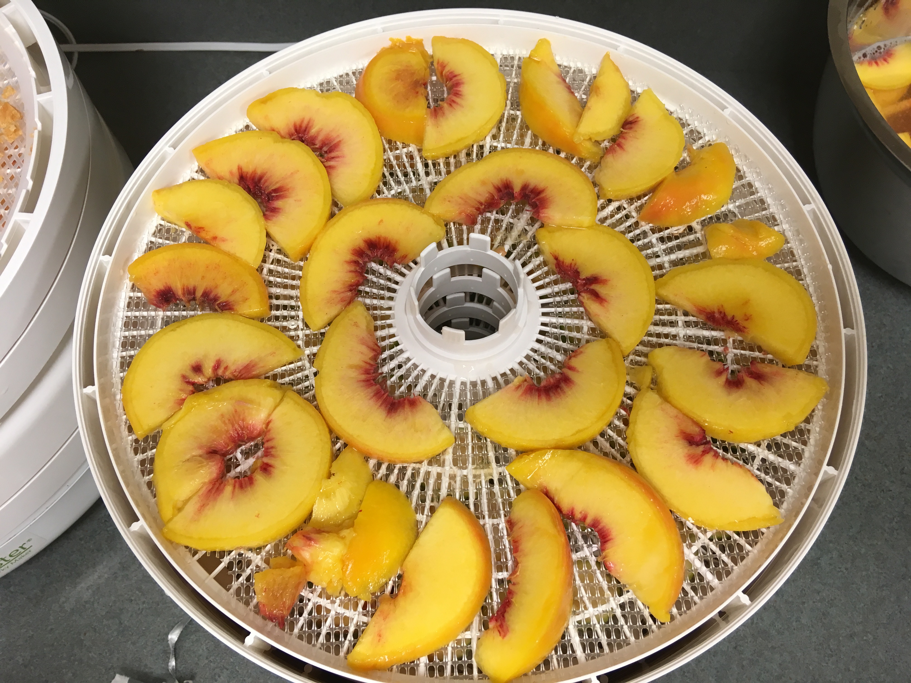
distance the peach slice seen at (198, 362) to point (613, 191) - 202 mm
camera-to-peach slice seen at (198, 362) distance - 405 mm
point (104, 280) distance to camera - 427 mm
